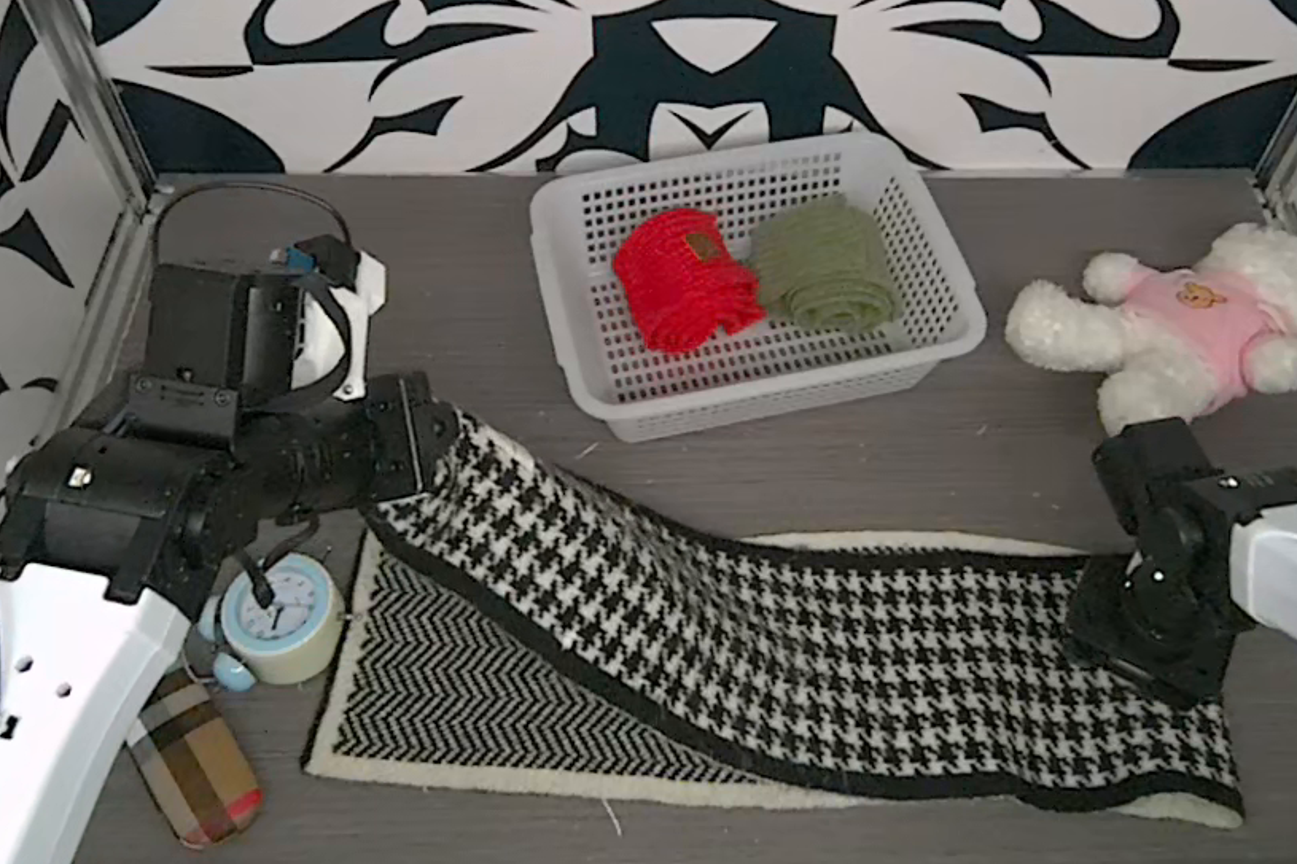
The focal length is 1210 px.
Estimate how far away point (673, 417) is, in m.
0.977
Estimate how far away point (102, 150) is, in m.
1.176
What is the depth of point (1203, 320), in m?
1.005
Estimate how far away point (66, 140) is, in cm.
114.8
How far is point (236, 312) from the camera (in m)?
0.531
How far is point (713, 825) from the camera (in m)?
0.837
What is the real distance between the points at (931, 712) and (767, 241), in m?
0.456
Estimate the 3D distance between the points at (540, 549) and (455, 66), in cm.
56.2
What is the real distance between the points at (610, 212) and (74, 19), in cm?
51.8
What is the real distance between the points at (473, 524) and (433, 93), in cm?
56.5
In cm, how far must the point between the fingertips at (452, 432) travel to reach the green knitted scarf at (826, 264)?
44.2
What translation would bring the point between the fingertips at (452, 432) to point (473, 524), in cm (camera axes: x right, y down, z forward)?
0.9, 6.0, 2.4
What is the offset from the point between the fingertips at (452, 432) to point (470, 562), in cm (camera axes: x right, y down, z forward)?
0.6, 8.6, 3.2
